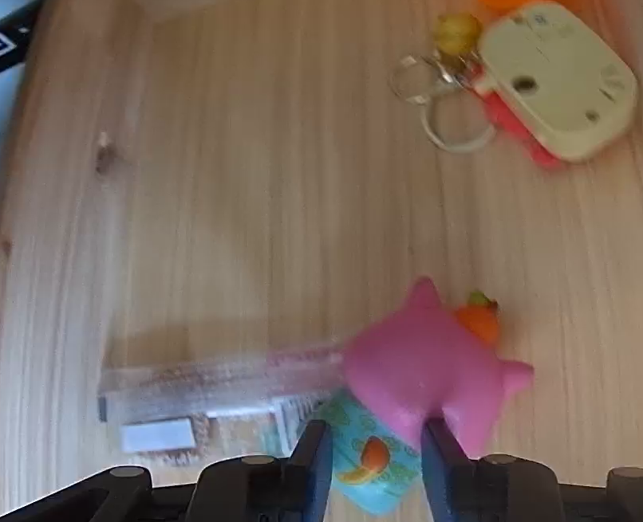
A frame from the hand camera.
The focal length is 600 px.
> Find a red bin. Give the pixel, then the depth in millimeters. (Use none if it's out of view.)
none
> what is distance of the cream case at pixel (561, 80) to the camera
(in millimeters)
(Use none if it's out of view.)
175
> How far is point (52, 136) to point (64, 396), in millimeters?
101
